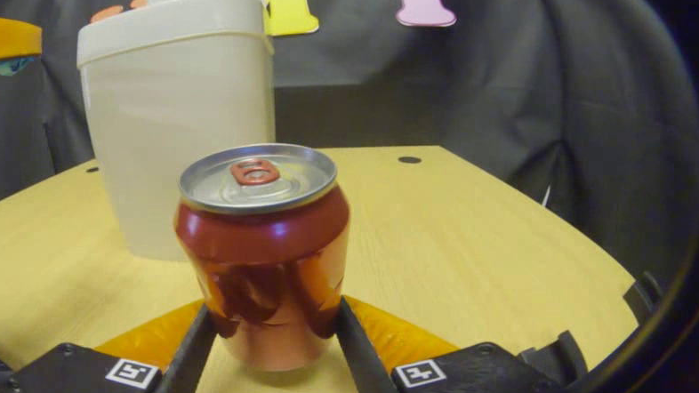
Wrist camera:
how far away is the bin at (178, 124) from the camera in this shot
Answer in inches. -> Roughly 8.1 inches.
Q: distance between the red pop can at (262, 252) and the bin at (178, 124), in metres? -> Roughly 0.194 metres.
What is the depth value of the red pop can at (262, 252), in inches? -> Roughly 3.2 inches.
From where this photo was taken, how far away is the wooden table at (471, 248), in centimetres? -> Roughly 30.6 centimetres.
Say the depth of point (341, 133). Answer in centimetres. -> Roughly 73.4 centimetres.
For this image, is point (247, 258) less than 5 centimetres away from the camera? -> No.
